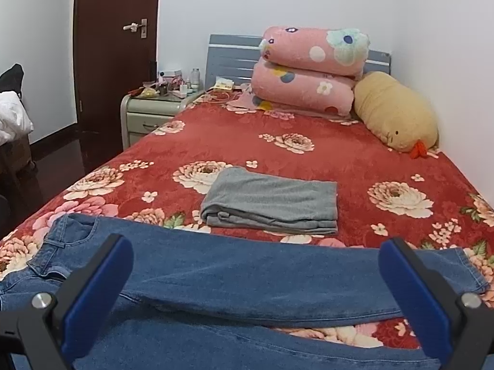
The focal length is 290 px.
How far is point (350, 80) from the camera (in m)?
1.547
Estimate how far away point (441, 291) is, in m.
0.074
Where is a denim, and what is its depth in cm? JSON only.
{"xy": [183, 367], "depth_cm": 30.2}
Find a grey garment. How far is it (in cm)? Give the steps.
Pixel: (242, 198)
Opposite edges: (206, 195), (336, 207)
Size in the image = sqrt((336 - 206)^2 + (207 - 195)^2) = 131 px
Real size ≈ 30.5 cm
Distance from the camera = focal length * real size / size in the image = 290 * 30.5 / 131 = 67.5 cm
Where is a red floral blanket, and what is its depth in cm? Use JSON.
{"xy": [423, 200], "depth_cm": 75.3}
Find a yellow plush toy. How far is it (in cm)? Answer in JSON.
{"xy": [391, 110], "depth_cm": 117.9}
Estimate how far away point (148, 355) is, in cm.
30.9
